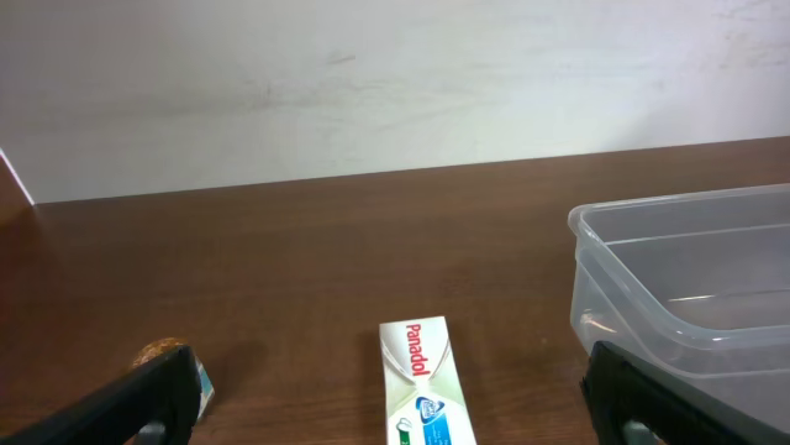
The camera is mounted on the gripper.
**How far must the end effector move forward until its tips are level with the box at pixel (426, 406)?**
9.6 cm more.

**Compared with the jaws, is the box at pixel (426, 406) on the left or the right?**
Right, judging by the image.

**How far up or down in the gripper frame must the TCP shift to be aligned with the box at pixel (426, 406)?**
You'd move 13.1 cm down.

